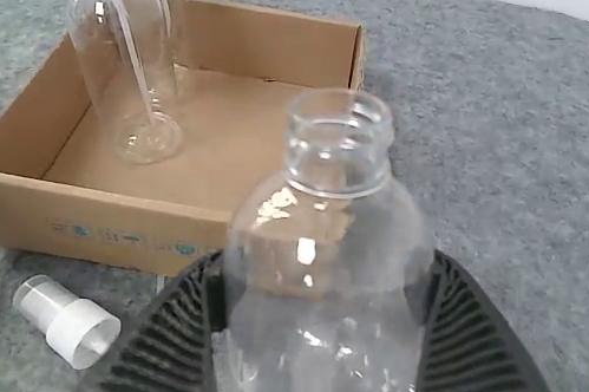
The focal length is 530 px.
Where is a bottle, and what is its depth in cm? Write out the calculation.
Location: (117, 27)
Edges: (68, 23), (159, 4)
Size in pixels = √((159 - 68)² + (23 - 4)²) = 93 px
True size ≈ 4.0 cm
Distance from the camera = focal length · true size / size in pixels = 530 · 4.0 / 93 = 22.8 cm
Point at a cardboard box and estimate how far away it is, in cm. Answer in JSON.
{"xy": [46, 187], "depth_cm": 20.9}
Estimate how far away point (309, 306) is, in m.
0.11
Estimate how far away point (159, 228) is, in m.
0.22
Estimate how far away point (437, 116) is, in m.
0.35
